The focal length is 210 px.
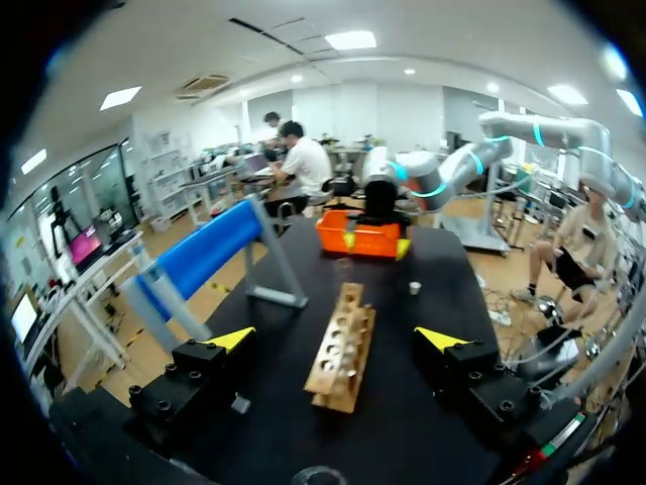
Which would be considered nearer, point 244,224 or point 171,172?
point 244,224

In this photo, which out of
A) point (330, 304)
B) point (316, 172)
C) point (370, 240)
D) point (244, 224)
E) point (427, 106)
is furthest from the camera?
point (427, 106)

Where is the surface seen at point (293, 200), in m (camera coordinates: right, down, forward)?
(-0.266, -0.347, 1.379)

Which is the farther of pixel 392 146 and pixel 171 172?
pixel 392 146

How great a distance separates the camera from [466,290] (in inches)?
19.76

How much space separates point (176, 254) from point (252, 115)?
6.652 meters

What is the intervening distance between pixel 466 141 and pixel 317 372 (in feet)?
18.164

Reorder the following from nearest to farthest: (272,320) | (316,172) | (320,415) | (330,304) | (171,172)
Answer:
(320,415) → (272,320) → (330,304) → (316,172) → (171,172)

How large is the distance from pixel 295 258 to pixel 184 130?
5.243 m

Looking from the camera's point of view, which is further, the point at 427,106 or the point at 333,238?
the point at 427,106

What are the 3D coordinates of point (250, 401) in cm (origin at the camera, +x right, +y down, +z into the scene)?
(-14.6, 26.4, 29.3)

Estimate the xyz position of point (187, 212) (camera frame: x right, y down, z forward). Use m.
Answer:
(-3.092, -0.851, 3.723)

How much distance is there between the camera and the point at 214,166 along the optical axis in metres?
3.105

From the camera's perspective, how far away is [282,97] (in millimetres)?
4579

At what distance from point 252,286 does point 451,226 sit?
243.9cm

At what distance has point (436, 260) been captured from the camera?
2.077 feet

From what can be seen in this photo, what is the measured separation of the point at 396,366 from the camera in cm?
35.2

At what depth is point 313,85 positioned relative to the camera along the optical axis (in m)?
4.160

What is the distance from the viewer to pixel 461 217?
2498 millimetres

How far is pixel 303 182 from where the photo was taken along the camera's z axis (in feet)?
6.649

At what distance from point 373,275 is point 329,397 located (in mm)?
361

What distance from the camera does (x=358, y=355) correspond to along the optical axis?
36.9 centimetres

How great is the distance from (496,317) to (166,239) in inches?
168.48
